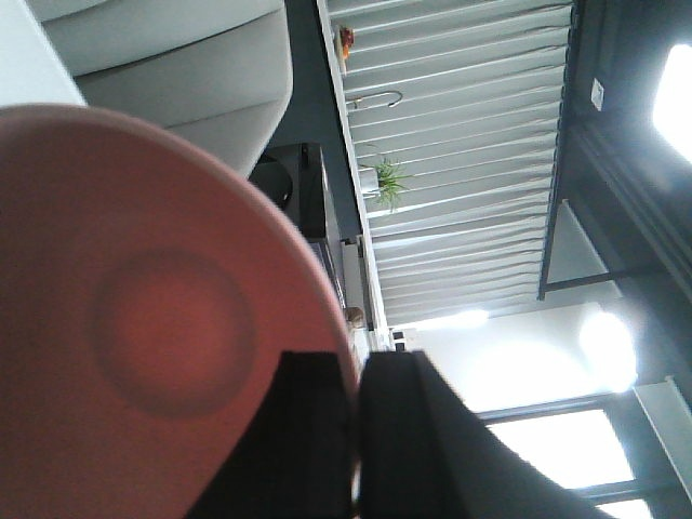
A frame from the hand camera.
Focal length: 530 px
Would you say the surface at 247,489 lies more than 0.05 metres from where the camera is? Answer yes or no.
Yes.
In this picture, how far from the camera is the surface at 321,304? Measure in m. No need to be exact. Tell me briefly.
Its depth is about 0.11 metres.
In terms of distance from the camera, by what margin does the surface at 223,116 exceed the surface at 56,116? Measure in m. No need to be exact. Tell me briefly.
by 0.90 metres
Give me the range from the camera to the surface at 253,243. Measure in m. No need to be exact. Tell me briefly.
0.14 metres, roughly.
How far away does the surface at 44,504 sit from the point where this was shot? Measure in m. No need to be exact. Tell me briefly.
About 0.14 metres.
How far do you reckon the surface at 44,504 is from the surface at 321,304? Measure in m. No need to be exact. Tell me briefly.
Estimated: 0.10 metres.
